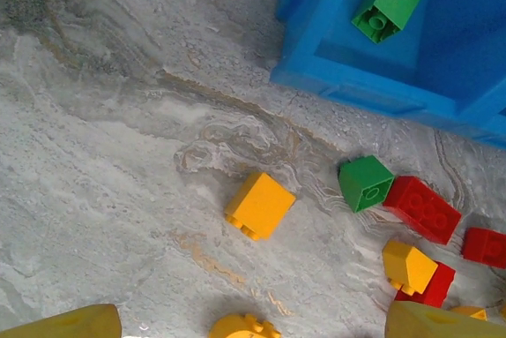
The width of the green brick at (364,178) is 1.6 in.
The distance of the green brick at (364,178) from the small yellow brick at (261,202) is about 3.5 in.
